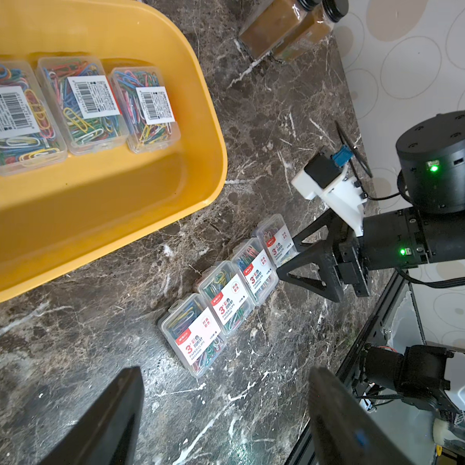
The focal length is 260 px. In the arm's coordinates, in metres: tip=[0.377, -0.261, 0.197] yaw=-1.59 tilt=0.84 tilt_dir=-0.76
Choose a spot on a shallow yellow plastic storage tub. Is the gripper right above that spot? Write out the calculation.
Shallow yellow plastic storage tub: at (73, 209)
Spot straight below the gripper: (104, 310)
Gap right in the picture ~ -0.030 m
Gap up in the picture ~ 0.084 m
Picture right, in the arm's axes = (cos(yaw), sin(yaw)) = (cos(-1.59), sin(-1.59)) = (-0.019, -1.000)
Picture up, in the arm's axes = (-sin(yaw), cos(yaw)) = (1.000, -0.019)
Move = gap right * picture right + gap up * picture up = -0.030 * (-0.019, -1.000) + 0.084 * (1.000, -0.019) = (0.085, 0.028) m
Target = tip + move = (0.377, -0.261) + (0.085, 0.028) = (0.462, -0.233) m
Length of the move = sqrt(0.085**2 + 0.028**2) = 0.089 m
Lined up (within 0.02 m)? 0.089 >= 0.02, so no
